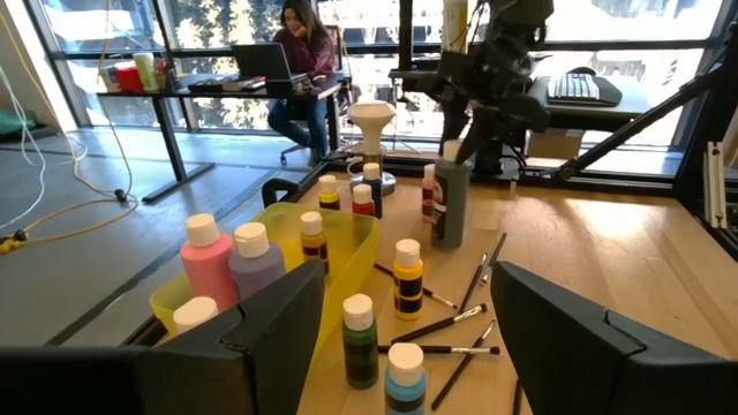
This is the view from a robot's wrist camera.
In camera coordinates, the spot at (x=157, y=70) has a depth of 87.1 inches.
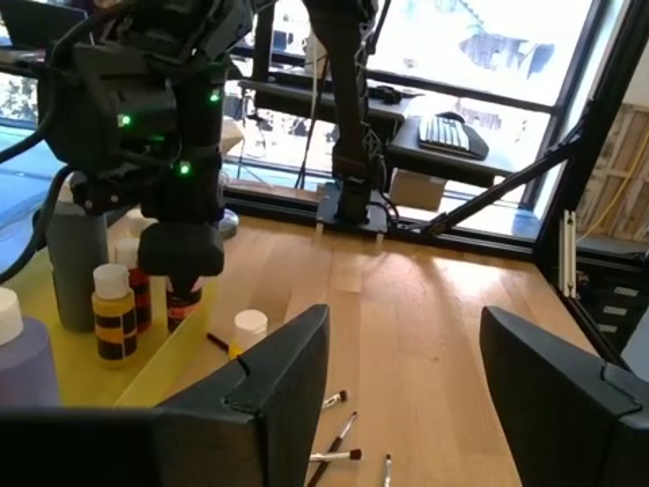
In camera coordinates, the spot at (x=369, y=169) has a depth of 28.3 inches.
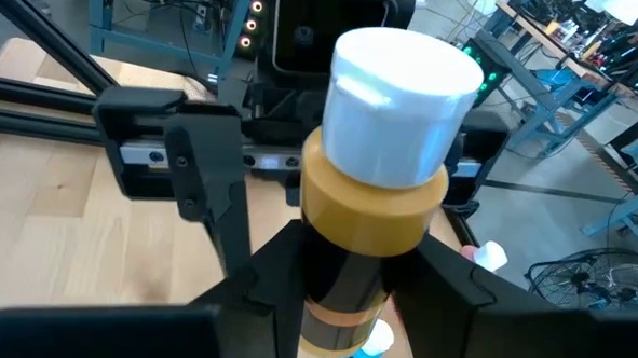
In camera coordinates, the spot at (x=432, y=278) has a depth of 2.9 inches.
